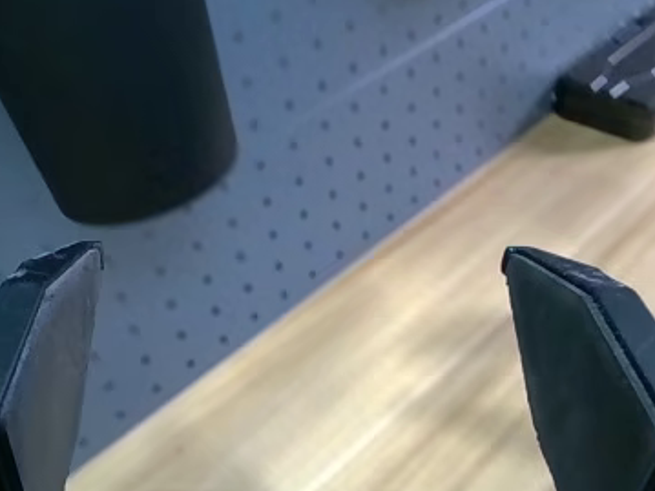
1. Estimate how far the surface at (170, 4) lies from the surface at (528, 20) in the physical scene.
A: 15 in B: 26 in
A
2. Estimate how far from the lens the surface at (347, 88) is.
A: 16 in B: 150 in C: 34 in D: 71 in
A
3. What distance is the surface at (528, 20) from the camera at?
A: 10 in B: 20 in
B
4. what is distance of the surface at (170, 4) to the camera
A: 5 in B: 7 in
B
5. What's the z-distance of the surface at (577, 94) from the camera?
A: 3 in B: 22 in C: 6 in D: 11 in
B
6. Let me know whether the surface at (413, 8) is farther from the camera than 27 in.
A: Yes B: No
B
